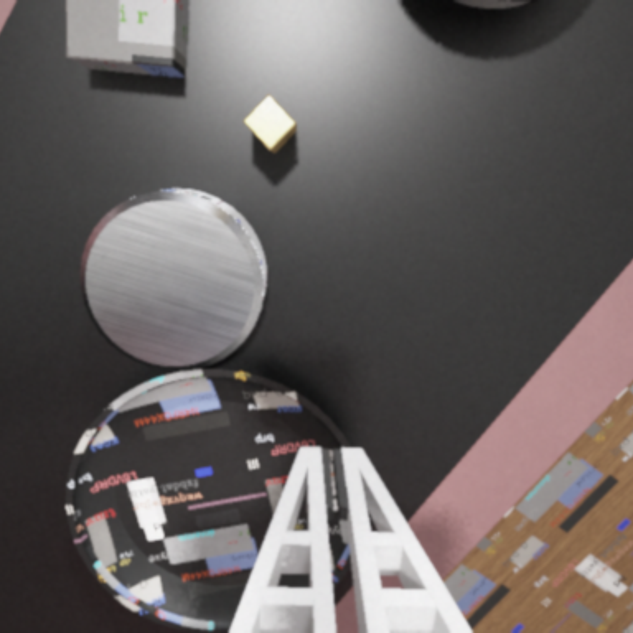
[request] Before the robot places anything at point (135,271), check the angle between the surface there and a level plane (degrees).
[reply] roughly 0°
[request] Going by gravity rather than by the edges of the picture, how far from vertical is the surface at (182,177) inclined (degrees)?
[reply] roughly 90°
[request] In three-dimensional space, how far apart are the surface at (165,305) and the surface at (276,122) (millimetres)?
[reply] roughly 96 mm
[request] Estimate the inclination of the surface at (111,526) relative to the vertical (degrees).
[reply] roughly 66°
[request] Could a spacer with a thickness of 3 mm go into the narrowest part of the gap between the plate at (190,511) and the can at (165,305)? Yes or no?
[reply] yes
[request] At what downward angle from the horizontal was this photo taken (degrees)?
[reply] roughly 75°
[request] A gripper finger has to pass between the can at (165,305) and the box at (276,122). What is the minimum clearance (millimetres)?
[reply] roughly 33 mm
